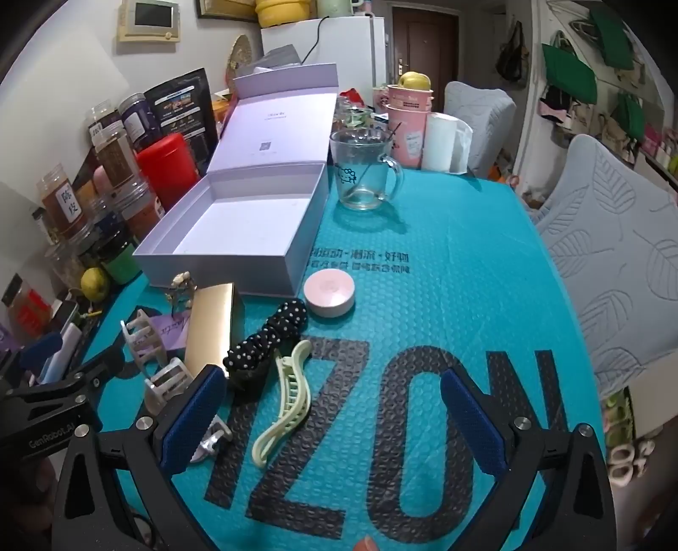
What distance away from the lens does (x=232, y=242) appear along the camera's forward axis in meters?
0.34

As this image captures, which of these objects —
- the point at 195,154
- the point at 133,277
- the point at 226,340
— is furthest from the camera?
the point at 195,154

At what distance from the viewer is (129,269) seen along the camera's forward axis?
303mm

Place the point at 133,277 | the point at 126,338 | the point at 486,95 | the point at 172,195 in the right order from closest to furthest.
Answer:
the point at 126,338, the point at 133,277, the point at 172,195, the point at 486,95

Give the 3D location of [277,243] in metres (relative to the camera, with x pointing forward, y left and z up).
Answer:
(0.332, 0.074, 0.060)

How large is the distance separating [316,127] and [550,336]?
0.46 m

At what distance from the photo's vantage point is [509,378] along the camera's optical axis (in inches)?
7.54

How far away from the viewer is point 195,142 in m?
0.42

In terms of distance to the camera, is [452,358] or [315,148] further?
[315,148]

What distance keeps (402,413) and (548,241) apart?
443 mm

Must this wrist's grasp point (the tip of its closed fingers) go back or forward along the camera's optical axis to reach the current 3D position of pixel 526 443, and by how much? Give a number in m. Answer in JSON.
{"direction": "back", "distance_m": 0.077}

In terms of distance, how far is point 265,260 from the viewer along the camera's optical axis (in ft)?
0.78

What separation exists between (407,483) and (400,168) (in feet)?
1.10

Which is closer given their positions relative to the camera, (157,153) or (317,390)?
(317,390)

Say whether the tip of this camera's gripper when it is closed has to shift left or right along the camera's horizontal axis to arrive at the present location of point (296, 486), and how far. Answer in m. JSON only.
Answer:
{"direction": "left", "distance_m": 0.029}

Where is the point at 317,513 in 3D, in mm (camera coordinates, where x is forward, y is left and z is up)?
(137, 12, -162)

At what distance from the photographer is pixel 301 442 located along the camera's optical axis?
6.97 inches

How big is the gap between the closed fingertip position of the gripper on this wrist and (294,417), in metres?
0.08

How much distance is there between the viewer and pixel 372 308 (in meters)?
0.26

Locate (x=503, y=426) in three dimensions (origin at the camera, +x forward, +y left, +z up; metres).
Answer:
(0.062, -0.054, -0.044)

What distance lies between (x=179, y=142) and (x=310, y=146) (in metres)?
0.23

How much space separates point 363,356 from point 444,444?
10.4cm

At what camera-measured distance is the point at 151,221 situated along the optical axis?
1.101 feet

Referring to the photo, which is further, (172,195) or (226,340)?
(172,195)

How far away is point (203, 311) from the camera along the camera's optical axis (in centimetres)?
22.0

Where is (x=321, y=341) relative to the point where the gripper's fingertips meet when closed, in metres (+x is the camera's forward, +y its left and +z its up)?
(0.108, 0.012, -0.012)

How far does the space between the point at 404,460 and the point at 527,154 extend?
209.3 cm
